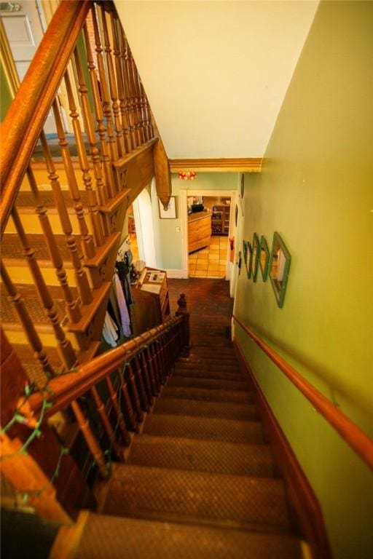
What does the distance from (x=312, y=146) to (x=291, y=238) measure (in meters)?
0.47

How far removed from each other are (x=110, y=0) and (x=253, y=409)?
2749 mm

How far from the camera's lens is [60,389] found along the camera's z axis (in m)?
0.86

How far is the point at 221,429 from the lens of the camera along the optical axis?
5.78 ft

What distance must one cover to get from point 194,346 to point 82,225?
3.53 m

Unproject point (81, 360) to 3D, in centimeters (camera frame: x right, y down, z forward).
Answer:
(-56, 43, 140)

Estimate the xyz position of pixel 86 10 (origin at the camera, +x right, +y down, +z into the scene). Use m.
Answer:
(-0.46, -1.24, 1.21)

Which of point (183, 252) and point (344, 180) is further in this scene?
point (183, 252)

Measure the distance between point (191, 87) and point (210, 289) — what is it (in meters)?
4.96

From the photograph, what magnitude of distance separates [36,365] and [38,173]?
54.2 inches

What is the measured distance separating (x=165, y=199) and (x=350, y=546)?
2.78 metres

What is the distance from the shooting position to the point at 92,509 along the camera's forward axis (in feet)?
3.49

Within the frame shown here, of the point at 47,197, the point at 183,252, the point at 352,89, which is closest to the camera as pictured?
the point at 352,89

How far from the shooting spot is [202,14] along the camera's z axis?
4.06 ft

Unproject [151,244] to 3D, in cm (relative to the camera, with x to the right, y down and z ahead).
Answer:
(-86, -88, 653)

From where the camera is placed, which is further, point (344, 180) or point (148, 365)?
point (148, 365)

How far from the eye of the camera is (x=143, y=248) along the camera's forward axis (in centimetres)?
662

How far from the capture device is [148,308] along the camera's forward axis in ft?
14.9

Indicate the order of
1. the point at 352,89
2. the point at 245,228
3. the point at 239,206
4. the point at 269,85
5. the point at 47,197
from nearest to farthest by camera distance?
the point at 352,89 → the point at 269,85 → the point at 47,197 → the point at 245,228 → the point at 239,206

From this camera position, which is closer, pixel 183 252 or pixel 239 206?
pixel 239 206

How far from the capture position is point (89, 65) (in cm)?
130

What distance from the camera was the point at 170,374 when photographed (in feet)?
10.3

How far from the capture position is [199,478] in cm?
119
